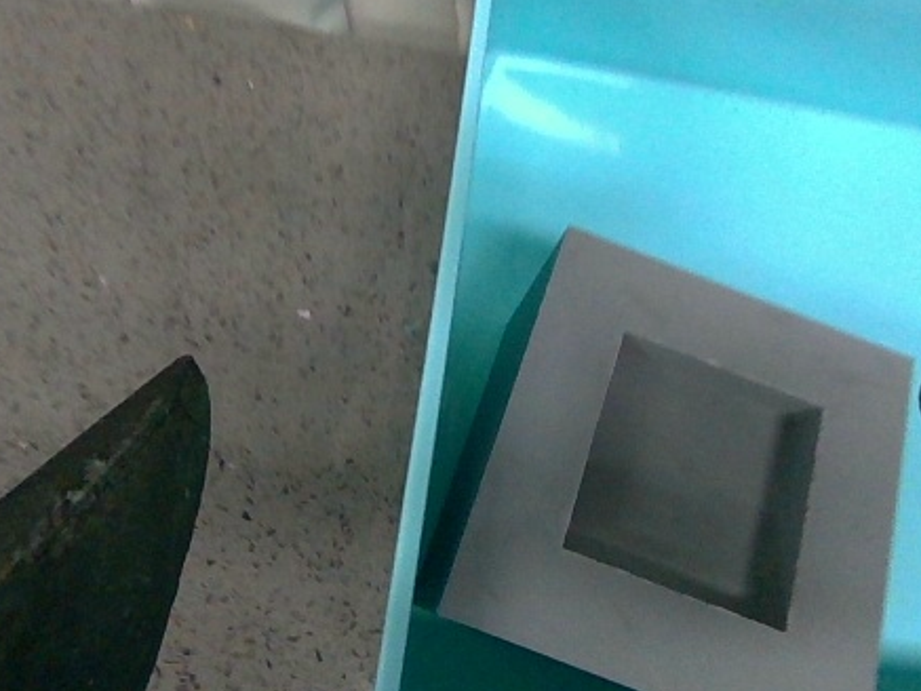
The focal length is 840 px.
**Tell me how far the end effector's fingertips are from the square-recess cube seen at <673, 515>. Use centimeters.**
roughly 10.3 centimetres

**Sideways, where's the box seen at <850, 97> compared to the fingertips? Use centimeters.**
Something like 13.6 centimetres to the right.

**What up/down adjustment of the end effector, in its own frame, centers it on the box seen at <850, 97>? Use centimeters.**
The gripper should go 5.3 centimetres down.

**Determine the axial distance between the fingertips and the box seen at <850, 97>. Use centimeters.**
Around 22.9 centimetres forward.

